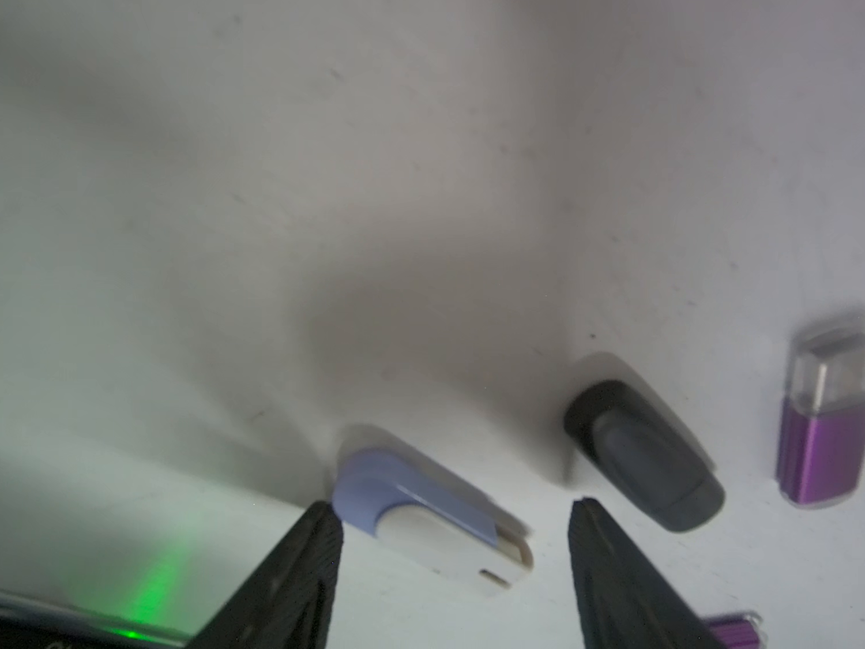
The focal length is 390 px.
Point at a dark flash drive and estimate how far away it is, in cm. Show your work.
Location: (647, 460)
Edges: (615, 485), (673, 429)
Span in the image = sqrt((673 - 615)**2 + (485 - 429)**2) = 81 px
Actual span ~ 1.8 cm
Depth = focal length * actual span / span in the image = 390 * 1.8 / 81 = 8.7 cm
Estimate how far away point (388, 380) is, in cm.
8.3
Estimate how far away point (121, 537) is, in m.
0.10
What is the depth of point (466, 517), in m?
0.09
